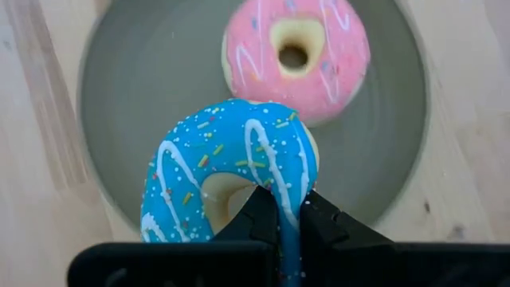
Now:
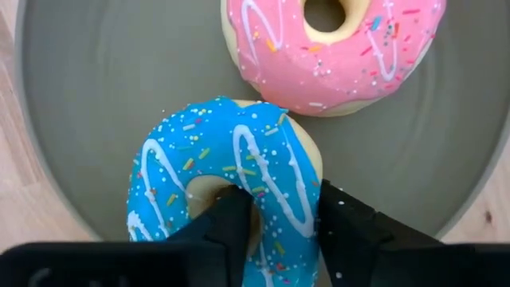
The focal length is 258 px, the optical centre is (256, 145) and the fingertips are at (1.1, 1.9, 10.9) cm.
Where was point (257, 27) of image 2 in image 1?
[246, 64]
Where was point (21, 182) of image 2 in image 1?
[55, 186]
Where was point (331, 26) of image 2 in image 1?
[296, 67]
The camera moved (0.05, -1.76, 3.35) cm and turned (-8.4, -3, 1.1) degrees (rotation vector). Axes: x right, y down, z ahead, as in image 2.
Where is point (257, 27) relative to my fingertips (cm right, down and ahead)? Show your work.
In image 1: (246, 64)
Lens distortion: small
Without the rotation = (246, 64) rotated by (8.4, 3, -1.1) degrees = (257, 20)
Disparity in y = 20 - 27 = -7 px, too small to triangulate
Estimated depth ≈ 8.2 cm
Right of the camera = (x - centre x) × depth / focal length = (257 - 256) × 8.2 / 258 = 0.0 cm
Down from the camera = (y - centre y) × depth / focal length = (27 - 145) × 8.2 / 258 = -3.8 cm
From the fingertips = (right, down, depth) - fingertips = (0.0, -3.8, 8.2) - (1.1, 1.9, 10.9) = (-1.1, -5.7, -2.7) cm
Is that point where the fingertips would close? no
